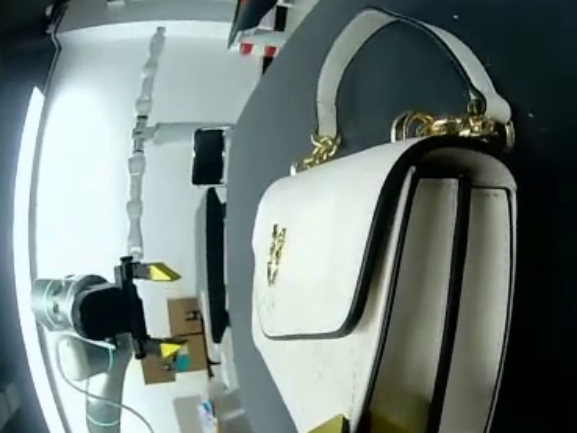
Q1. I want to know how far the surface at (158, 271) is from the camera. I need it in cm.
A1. 40 centimetres

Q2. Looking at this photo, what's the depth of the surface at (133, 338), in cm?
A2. 42 centimetres

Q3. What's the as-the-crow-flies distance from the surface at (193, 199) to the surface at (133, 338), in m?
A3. 2.63 metres

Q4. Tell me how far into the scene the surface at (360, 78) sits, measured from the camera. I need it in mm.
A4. 227 millimetres

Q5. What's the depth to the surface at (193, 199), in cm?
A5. 295 centimetres

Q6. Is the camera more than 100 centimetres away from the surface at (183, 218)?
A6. yes

